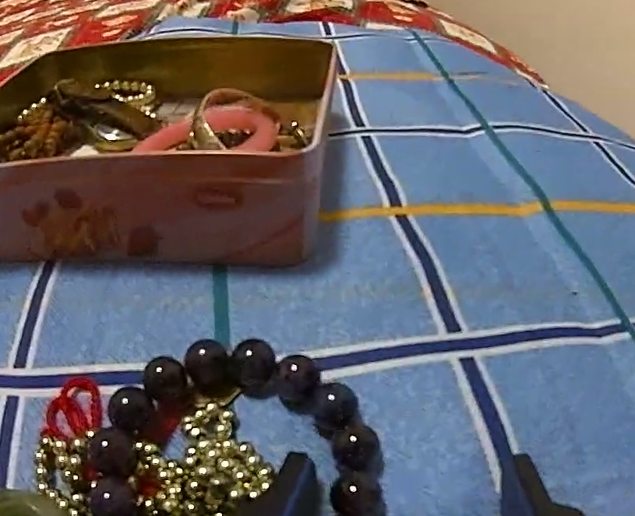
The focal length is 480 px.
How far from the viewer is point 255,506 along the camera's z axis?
0.290 ft

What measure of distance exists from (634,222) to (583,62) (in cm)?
138.8

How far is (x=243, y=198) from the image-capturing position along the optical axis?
0.534 feet

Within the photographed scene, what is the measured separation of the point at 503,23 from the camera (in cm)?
161.3

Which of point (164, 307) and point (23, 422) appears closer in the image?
point (23, 422)

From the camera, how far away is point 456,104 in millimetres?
295

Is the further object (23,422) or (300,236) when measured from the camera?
(300,236)

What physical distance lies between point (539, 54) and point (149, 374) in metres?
1.730

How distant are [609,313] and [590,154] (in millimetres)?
139

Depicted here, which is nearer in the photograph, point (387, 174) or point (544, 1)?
point (387, 174)

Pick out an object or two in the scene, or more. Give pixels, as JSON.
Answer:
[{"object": "dark purple bead bracelet", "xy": [341, 437]}]

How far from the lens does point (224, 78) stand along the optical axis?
283 mm

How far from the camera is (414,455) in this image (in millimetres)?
123

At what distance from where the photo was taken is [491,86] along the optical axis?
1.049 feet

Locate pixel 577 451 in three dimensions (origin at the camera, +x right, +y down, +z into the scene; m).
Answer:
(0.079, 0.058, 0.121)

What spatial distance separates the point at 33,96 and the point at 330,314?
256 millimetres

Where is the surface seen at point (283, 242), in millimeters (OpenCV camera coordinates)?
(-13, -6, 175)

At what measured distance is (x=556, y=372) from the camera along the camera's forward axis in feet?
0.472
